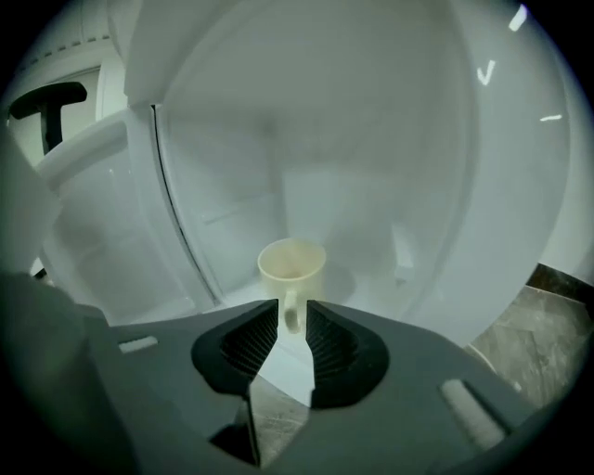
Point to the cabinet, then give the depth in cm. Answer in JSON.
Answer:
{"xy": [391, 168], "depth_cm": 24.8}

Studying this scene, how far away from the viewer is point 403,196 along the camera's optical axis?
25.0 cm

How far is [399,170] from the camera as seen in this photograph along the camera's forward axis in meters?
0.239

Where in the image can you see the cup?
(290, 270)

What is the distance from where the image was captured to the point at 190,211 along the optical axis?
349 mm

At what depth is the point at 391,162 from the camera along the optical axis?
245 mm

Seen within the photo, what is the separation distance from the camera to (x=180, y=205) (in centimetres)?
33.3

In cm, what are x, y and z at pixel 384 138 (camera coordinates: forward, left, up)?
(23.5, -19.2, 20.6)

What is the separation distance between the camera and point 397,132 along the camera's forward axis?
0.214m

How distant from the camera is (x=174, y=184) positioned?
1.025 ft

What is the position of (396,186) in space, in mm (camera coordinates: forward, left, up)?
(253, -218, 103)

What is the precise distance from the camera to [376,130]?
0.782 feet
